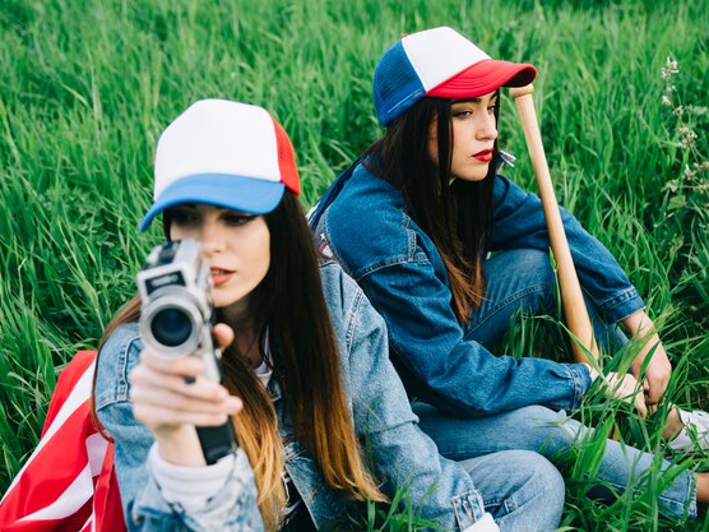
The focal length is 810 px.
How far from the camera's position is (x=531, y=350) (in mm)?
2167

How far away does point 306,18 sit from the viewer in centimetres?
396

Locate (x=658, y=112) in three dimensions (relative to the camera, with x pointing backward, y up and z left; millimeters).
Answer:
(-2805, 534, -1061)

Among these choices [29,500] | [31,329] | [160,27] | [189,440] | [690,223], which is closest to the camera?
[189,440]

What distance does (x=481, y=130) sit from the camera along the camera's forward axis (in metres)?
1.96

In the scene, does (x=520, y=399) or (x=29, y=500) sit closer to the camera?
(x=29, y=500)

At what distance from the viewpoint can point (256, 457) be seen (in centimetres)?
146

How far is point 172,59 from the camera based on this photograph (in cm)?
351

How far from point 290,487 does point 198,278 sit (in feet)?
2.53

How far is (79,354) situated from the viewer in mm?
1643

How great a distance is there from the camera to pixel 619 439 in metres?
1.96

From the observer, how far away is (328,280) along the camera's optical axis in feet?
5.35

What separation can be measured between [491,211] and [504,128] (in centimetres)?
94

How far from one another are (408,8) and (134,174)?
1923 millimetres

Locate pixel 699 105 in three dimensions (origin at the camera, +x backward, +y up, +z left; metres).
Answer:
(-2.98, 0.60, -1.28)

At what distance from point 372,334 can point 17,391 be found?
100cm

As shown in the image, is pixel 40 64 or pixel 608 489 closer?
pixel 608 489

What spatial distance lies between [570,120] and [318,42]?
1.25 m

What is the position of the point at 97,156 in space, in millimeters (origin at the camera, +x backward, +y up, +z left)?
(-2782, 377, 883)

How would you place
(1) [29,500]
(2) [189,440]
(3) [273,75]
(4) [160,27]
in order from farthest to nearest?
(4) [160,27]
(3) [273,75]
(1) [29,500]
(2) [189,440]

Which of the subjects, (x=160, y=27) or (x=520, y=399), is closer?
(x=520, y=399)

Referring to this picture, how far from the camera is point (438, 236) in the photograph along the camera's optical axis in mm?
2020

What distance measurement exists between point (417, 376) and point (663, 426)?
1.83ft
